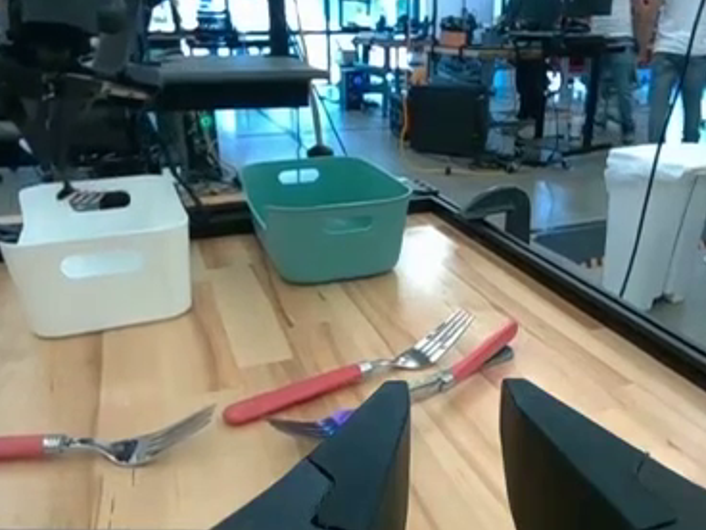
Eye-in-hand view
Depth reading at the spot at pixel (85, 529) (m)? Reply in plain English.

Estimated at 0.315 meters.

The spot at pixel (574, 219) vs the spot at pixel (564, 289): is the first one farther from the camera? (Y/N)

Y.

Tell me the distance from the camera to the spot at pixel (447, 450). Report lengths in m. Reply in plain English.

Somewhere near 0.361 meters.

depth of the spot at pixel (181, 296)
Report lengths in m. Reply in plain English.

Roughly 0.533 meters.

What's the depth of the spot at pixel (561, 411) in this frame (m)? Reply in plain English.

The camera is 0.086 meters from the spot at pixel (561, 411).

